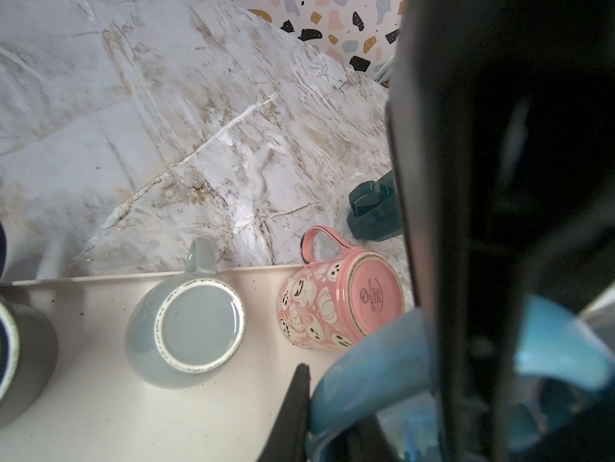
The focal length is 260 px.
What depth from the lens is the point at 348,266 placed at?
8.76 inches

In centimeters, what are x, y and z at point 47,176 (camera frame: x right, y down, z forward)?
(-21.9, -4.4, 23.7)

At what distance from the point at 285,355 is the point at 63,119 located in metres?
0.304

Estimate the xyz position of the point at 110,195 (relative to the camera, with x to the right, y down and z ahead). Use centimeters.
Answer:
(-18.2, -3.2, 25.6)

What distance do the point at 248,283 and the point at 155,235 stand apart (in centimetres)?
10.1

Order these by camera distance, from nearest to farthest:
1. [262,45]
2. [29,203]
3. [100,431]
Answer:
1. [100,431]
2. [29,203]
3. [262,45]

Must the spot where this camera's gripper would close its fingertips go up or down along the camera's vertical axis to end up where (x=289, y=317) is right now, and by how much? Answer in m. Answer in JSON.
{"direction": "down", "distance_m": 0.036}

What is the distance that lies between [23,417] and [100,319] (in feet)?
0.210

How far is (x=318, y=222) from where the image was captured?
38.1cm

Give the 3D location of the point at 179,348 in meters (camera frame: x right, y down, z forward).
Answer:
(-0.074, 0.064, 0.158)

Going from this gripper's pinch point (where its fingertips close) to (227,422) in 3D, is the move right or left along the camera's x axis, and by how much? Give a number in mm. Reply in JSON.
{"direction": "left", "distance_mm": 78}

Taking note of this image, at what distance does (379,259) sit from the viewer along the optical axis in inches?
9.65

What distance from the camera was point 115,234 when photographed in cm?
24.9

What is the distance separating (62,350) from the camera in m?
0.207

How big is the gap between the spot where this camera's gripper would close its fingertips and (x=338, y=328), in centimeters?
12.7

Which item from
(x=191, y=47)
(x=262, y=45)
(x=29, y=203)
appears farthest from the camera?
(x=262, y=45)

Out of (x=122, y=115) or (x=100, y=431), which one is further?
(x=122, y=115)

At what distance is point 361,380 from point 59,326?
0.249 m

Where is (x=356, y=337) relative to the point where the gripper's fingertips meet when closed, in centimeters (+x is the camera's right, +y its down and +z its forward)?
(3.5, 3.2, 11.6)

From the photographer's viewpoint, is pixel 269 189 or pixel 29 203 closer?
pixel 29 203

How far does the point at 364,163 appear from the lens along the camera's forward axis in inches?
19.27

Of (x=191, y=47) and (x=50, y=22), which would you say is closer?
(x=50, y=22)

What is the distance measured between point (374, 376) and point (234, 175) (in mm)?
307

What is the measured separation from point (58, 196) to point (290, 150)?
0.854 feet

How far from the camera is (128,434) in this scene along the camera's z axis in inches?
8.30

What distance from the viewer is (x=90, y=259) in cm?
23.4

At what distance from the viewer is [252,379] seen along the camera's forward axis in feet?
0.880
